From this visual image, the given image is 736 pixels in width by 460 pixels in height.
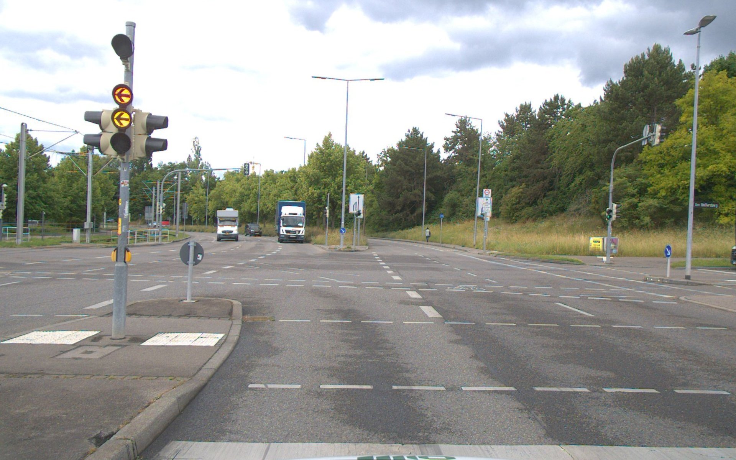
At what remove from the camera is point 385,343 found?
26.9ft

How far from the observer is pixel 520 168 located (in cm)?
7553

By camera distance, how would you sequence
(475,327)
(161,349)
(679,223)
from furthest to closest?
1. (679,223)
2. (475,327)
3. (161,349)

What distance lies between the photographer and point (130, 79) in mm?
7872

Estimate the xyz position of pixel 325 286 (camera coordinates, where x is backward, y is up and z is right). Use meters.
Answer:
(-16.12, -1.49, -1.27)

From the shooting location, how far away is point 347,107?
42.8 m

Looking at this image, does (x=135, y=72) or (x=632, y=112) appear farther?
(x=632, y=112)

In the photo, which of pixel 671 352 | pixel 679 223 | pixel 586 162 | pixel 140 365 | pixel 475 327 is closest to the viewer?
pixel 140 365

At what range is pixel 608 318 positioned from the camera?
10969mm

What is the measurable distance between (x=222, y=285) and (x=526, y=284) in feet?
28.4

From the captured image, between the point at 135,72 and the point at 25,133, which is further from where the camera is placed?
the point at 25,133

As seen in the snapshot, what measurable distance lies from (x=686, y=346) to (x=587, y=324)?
6.53ft

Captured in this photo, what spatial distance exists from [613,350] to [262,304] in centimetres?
651

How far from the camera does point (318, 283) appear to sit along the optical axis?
54.7 ft

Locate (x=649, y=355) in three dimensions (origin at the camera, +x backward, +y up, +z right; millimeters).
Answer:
(-7741, -1536, 3444)

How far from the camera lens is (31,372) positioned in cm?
621

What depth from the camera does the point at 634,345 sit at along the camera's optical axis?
839 centimetres

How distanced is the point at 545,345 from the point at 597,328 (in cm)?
201

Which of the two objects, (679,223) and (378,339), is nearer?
(378,339)

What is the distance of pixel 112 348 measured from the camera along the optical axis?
741 cm

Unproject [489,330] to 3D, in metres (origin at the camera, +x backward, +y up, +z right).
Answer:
(-9.33, -1.50, 1.74)

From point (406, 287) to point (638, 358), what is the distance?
29.8 ft

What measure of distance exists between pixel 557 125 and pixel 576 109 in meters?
7.64
